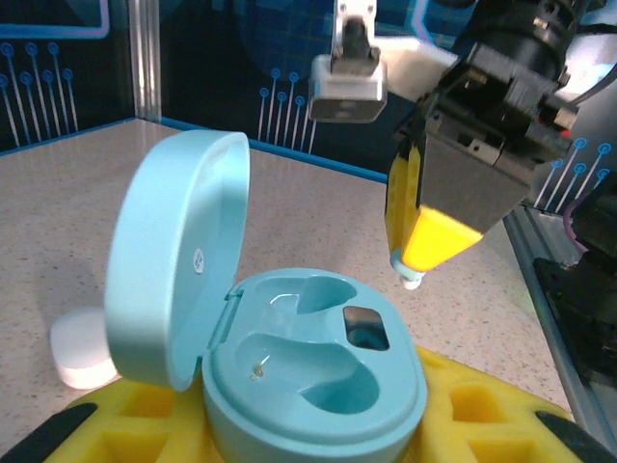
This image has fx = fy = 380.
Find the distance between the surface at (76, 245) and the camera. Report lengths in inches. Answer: around 14.6 inches
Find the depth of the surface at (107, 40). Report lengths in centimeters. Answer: around 66.9 centimeters
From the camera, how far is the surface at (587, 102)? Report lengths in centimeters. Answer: around 57.8 centimeters
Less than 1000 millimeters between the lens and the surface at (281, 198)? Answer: yes
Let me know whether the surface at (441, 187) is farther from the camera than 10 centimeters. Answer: yes
